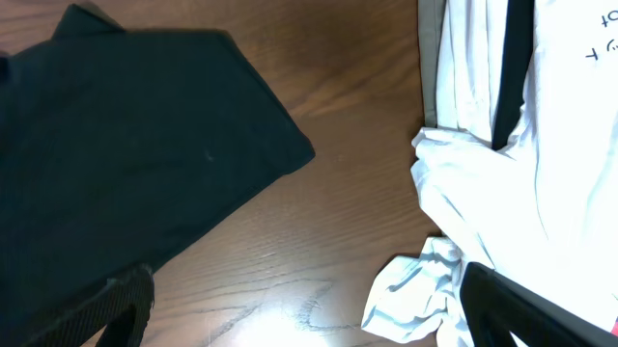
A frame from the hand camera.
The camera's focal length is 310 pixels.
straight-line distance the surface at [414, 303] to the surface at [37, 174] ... 17.2 inches
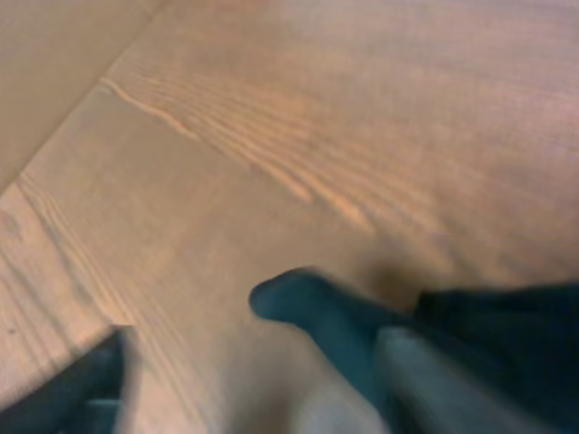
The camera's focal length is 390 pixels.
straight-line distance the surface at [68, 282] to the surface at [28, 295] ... 2.5 inches
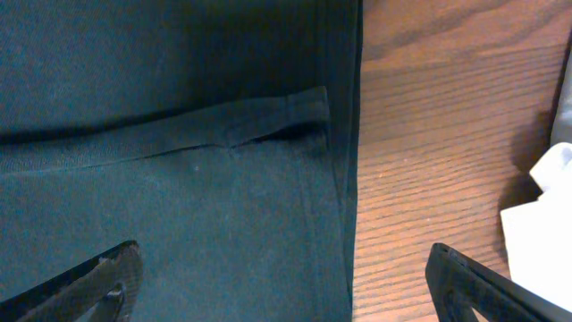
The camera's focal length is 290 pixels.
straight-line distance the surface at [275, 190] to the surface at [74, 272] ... 3.8 inches
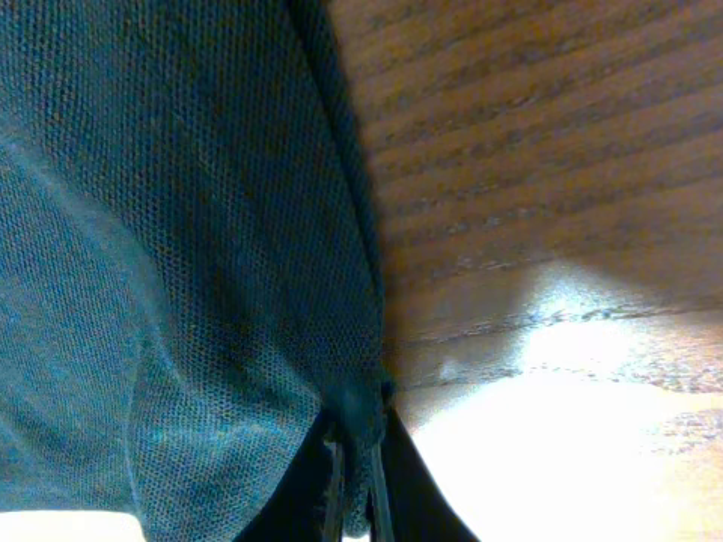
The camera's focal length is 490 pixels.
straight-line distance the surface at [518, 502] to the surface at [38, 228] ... 4.2 inches
